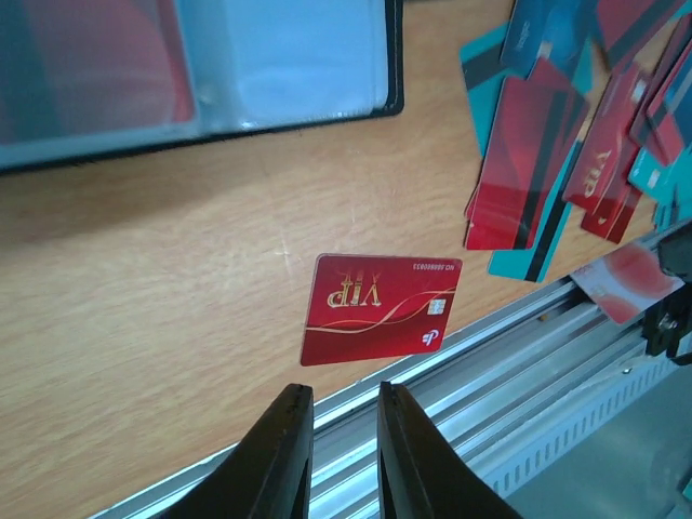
**If the arm slides the red VIP card @ (x=607, y=143) to the right in the image, does that move it away from or toward the red credit card @ (x=378, y=307)?
(1) toward
(2) away from**
(2)

**If a scanner swept across the photo starting from its right edge, which would it reach first, the red credit card @ (x=378, y=307) or the red VIP card @ (x=607, y=143)?
(1) the red credit card
(2) the red VIP card**
(2)

